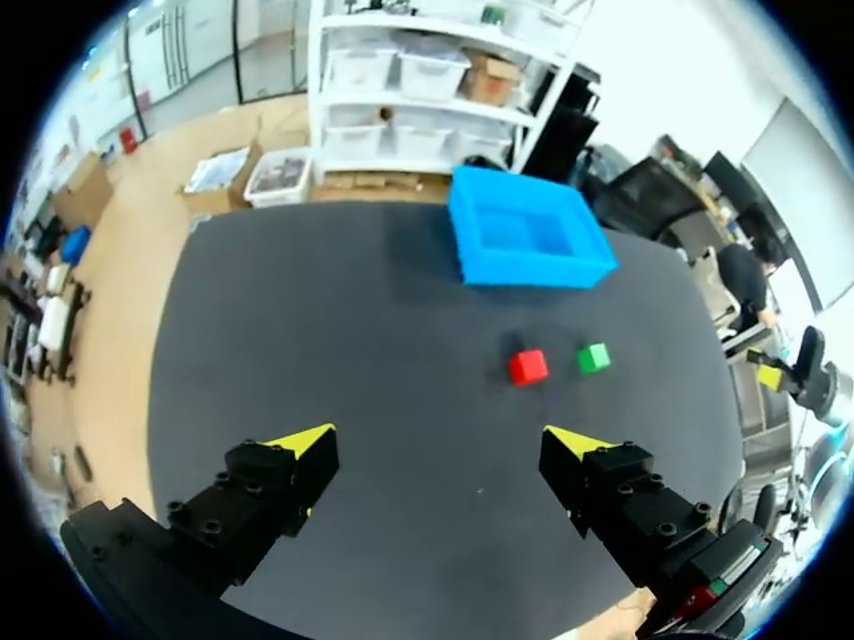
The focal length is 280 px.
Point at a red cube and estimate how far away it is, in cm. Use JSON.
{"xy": [530, 367], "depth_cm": 29.5}
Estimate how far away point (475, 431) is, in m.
0.281
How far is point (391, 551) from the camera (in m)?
0.210
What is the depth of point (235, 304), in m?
0.269
